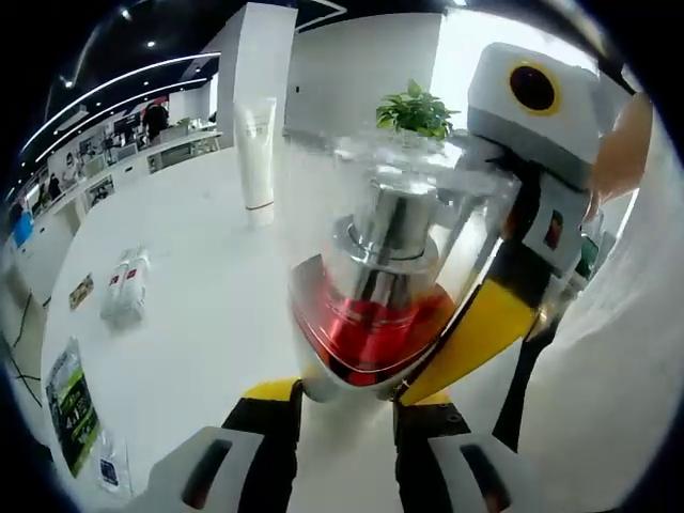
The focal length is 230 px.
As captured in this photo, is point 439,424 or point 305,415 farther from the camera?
point 305,415

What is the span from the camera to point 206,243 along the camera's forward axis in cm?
27.0

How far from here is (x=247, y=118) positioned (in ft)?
0.645

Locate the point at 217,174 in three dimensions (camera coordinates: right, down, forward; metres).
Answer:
(-0.363, -0.289, 0.495)

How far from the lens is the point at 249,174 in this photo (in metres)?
0.248

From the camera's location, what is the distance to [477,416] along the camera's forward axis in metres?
0.144

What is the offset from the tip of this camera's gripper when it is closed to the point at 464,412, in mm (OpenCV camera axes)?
(98, 60, 24)

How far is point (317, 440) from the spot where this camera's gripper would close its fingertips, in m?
0.064

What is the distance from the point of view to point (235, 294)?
0.696ft

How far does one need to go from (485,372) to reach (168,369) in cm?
29.2

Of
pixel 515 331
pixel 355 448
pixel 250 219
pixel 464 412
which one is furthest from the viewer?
pixel 250 219

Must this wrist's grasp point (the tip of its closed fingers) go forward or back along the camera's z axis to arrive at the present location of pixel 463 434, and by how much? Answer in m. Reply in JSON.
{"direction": "back", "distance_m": 0.067}

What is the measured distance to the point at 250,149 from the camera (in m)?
0.224

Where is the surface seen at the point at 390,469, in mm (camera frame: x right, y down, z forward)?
(28, 131, 114)

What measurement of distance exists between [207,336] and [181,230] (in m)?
0.229

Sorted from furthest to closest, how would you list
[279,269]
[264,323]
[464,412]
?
1. [279,269]
2. [264,323]
3. [464,412]

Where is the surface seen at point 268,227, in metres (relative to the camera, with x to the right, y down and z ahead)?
(-0.118, -0.077, 0.310)

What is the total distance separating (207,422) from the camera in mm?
118

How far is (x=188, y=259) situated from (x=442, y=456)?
0.318 m

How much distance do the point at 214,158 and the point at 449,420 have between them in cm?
94.9

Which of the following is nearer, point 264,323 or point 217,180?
point 264,323

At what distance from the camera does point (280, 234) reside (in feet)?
0.978

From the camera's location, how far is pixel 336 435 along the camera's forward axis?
13.1cm

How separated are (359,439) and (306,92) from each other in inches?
136.42

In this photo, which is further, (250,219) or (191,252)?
(250,219)

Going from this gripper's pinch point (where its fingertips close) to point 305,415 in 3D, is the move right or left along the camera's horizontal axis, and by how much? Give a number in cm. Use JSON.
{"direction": "left", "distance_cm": 2.9}

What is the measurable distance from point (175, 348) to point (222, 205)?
291 millimetres
